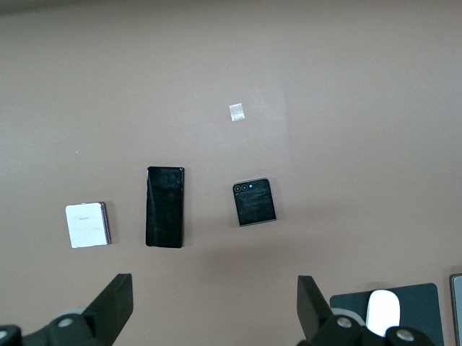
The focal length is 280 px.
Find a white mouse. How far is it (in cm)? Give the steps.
Pixel: (382, 312)
Edges: (367, 313), (400, 313)
Size in the image = 400 - 367 = 33 px
Actual size ≈ 6.0 cm
Depth = focal length × actual size / size in the image = 280 × 6.0 / 33 = 50.9 cm
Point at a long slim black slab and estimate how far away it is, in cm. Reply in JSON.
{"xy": [165, 207], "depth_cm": 54.3}
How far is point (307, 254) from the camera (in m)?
0.54
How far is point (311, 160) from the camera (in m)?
0.53
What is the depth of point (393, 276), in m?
0.54
